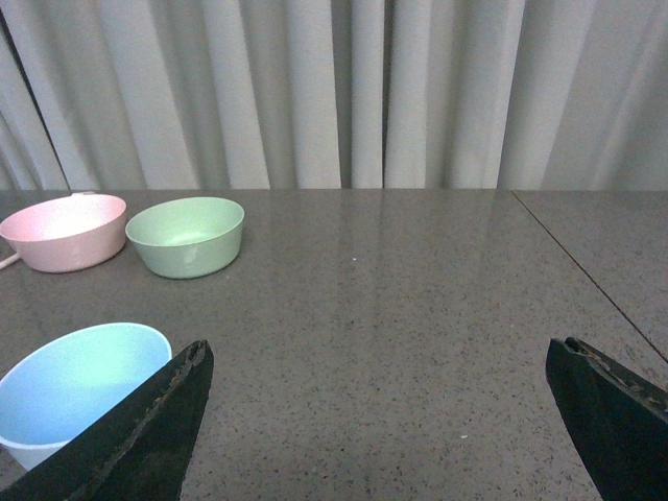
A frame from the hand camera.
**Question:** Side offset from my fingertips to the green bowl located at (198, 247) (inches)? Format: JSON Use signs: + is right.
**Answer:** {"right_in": -5.3}

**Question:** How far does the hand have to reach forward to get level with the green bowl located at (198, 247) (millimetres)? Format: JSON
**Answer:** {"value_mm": 259}

